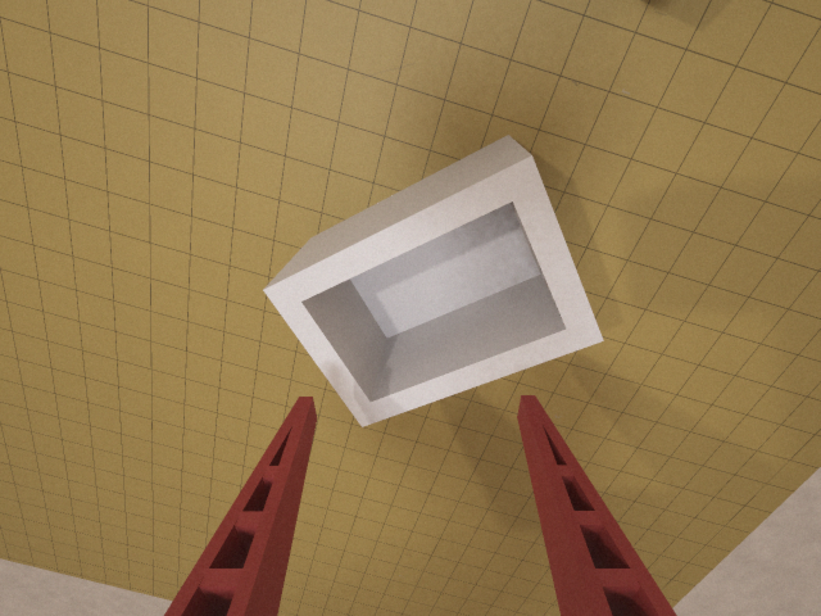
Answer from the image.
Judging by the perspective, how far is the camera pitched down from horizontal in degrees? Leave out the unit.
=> 62
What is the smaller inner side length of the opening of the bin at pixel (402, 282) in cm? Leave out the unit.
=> 4.2
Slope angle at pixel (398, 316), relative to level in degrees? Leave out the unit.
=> 0
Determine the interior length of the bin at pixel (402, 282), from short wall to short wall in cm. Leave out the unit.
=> 6.7
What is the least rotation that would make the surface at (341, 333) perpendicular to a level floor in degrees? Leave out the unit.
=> 0
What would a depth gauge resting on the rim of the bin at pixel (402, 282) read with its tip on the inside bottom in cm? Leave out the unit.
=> 4.1
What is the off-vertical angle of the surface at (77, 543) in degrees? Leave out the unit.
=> 90
